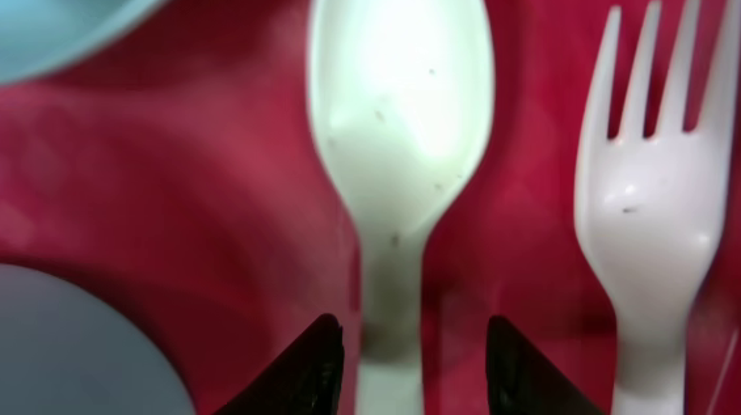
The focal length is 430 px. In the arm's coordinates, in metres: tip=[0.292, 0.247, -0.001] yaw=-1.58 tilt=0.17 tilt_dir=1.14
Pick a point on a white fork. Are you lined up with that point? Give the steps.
White fork: pixel (649, 180)
Going straight down, the gripper lands at: (410, 333)
Error right in the picture ≈ 0.043 m
Error up in the picture ≈ 0.039 m
Picture right, in the arm's axes = (cos(yaw), sin(yaw)) = (cos(-1.58), sin(-1.58)) = (-0.009, -1.000)
Picture up, in the arm's axes = (-sin(yaw), cos(yaw)) = (1.000, -0.009)
Move = error right * picture right + error up * picture up = 0.043 * (-0.009, -1.000) + 0.039 * (1.000, -0.009) = (0.039, -0.043) m
Goal = tip + move = (0.292, 0.247) + (0.039, -0.043) = (0.331, 0.204) m
Length of the move = sqrt(0.039^2 + (-0.043)^2) = 0.058 m
Lined up (within 0.02 m)? 0.058 >= 0.02, so no
